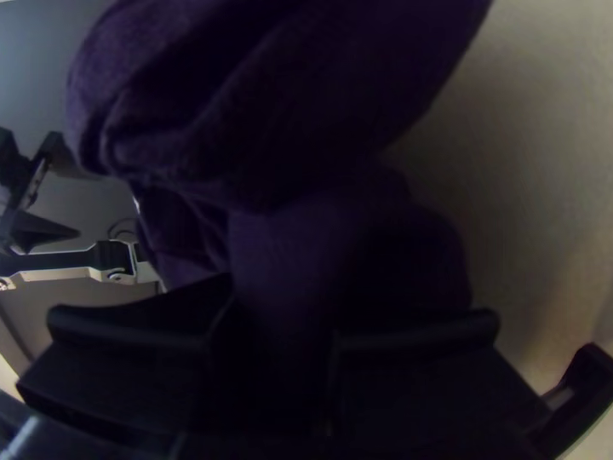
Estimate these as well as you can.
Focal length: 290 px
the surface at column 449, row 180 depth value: 8.8 cm
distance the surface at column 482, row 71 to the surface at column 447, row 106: 1.7 cm
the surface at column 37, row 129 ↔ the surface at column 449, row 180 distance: 150.3 cm
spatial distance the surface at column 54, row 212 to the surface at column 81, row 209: 14.4 cm
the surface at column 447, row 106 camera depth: 8.2 cm
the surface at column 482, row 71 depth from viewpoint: 6.9 cm
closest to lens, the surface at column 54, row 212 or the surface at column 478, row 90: the surface at column 478, row 90
